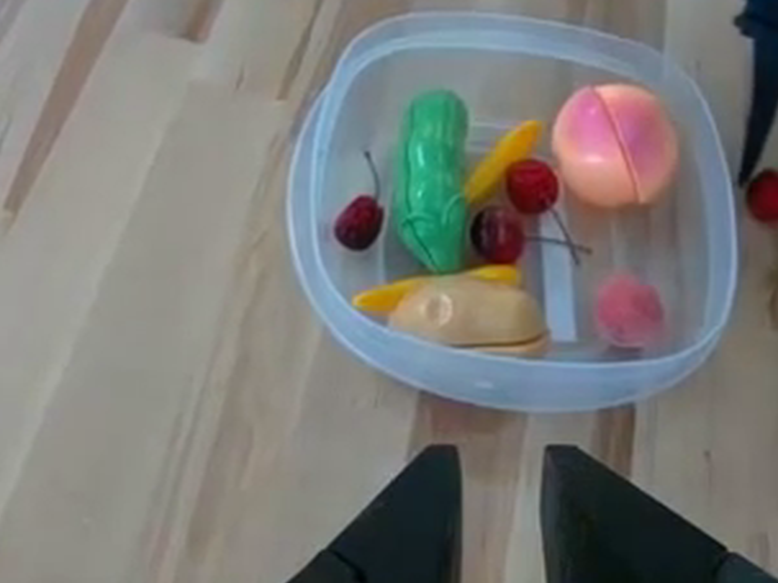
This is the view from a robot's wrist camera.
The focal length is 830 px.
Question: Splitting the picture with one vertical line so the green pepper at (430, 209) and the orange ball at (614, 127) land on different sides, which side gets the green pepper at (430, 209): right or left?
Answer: left

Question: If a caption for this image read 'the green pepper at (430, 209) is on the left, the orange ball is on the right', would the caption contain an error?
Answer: no

